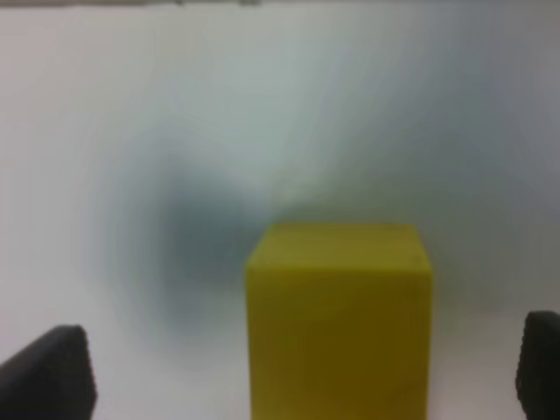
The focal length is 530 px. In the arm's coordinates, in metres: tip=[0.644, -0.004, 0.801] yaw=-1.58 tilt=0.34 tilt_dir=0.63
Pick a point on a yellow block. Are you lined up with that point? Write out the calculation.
Yellow block: pixel (339, 293)
Spot straight below the gripper: (292, 343)
Gap right in the image ~ 0.011 m
Gap up in the image ~ 0.014 m
Image right, in the arm's axes = (cos(yaw), sin(yaw)) = (cos(-1.58), sin(-1.58)) = (-0.009, -1.000)
Image up, in the arm's axes = (-sin(yaw), cos(yaw)) = (1.000, -0.009)
Move = gap right * image right + gap up * image up = 0.011 * (-0.009, -1.000) + 0.014 * (1.000, -0.009) = (0.014, -0.011) m
Target = tip + move = (0.644, -0.004) + (0.014, -0.011) = (0.658, -0.015) m
Length of the move = sqrt(0.014**2 + (-0.011)**2) = 0.018 m
Lined up (within 0.02 m)? 0.018 < 0.02, so yes
